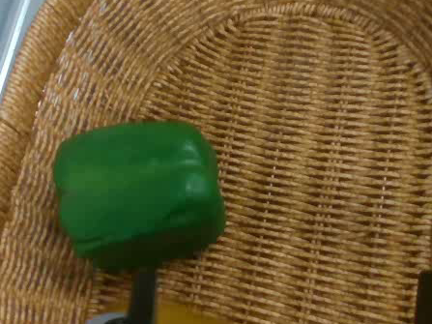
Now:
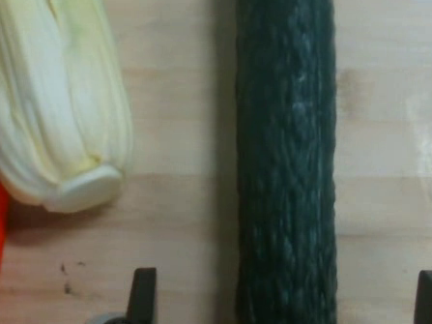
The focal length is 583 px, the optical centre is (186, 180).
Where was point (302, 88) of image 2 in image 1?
out of view
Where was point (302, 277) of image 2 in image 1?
out of view
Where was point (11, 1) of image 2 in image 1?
out of view
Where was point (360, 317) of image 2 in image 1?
out of view
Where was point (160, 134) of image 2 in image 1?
out of view
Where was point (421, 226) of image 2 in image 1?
out of view
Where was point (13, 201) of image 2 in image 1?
out of view
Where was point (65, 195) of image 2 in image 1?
out of view
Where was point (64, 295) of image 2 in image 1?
out of view
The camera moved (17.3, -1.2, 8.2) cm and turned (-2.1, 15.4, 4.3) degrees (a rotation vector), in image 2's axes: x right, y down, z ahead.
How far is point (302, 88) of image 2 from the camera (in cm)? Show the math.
Same point in image 1: out of view, so can't triangulate
Depth ≈ 20.5 cm
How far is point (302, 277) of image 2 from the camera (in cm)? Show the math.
Same point in image 1: out of view, so can't triangulate
Depth ≈ 19.1 cm
